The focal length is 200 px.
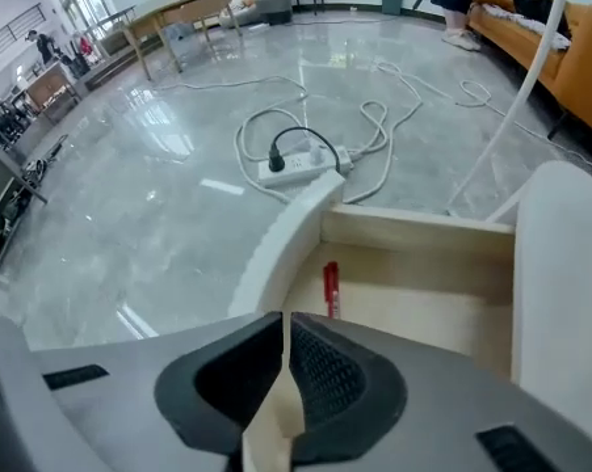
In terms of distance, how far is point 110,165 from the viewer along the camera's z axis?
0.570 m

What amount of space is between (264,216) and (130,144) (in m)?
0.721

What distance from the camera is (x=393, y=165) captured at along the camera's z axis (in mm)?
409

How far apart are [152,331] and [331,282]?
34.7 cm

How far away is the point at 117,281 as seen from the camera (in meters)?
0.363

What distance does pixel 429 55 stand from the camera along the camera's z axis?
70.8 cm

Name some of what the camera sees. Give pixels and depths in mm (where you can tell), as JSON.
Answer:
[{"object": "power strip", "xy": [303, 163], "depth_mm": 396}, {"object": "red pen", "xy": [330, 287]}]

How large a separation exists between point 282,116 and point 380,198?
0.381m

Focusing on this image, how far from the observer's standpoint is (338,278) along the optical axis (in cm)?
22.9

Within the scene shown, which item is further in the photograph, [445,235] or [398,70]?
[398,70]

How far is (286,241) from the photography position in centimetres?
15.6

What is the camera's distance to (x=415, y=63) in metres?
0.655

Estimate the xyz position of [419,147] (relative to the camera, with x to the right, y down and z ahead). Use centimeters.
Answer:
(31.0, -21.4, 42.4)

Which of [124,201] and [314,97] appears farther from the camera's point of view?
[314,97]

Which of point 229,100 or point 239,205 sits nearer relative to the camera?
point 239,205

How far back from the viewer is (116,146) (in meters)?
0.635

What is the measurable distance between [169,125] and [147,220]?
44.8 centimetres

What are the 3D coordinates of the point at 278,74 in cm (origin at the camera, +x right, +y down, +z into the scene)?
(-6.8, -68.1, 68.2)
